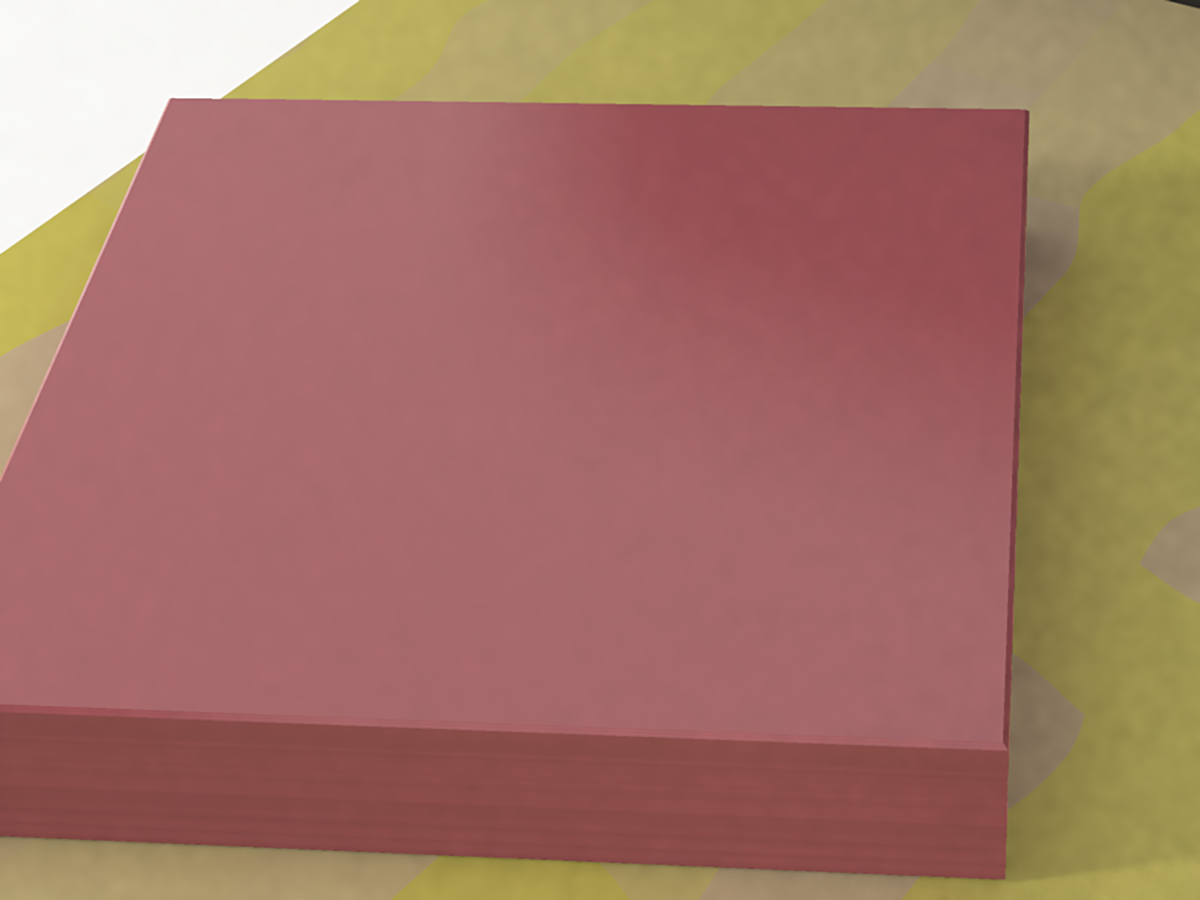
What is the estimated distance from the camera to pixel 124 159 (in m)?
2.399

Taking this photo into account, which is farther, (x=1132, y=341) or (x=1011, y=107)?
(x=1011, y=107)

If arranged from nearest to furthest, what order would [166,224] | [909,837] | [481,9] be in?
[909,837]
[166,224]
[481,9]

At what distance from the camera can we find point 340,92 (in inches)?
26.25

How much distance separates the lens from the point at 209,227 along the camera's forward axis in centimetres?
57.9

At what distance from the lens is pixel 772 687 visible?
470 mm

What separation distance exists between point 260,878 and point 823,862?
82 millimetres

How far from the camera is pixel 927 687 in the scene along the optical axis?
1.537ft

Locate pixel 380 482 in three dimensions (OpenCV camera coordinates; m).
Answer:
(-0.034, 0.005, 0.515)

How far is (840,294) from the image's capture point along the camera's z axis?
55.1 centimetres

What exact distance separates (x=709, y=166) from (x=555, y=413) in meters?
0.078

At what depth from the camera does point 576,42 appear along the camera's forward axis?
0.678 meters

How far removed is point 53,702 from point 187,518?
45 mm

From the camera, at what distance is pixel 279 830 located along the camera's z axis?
19.04 inches

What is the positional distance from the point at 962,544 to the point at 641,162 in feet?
0.405

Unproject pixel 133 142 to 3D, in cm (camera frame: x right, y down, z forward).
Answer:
(-34.0, -22.4, 241.8)

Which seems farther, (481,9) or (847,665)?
(481,9)
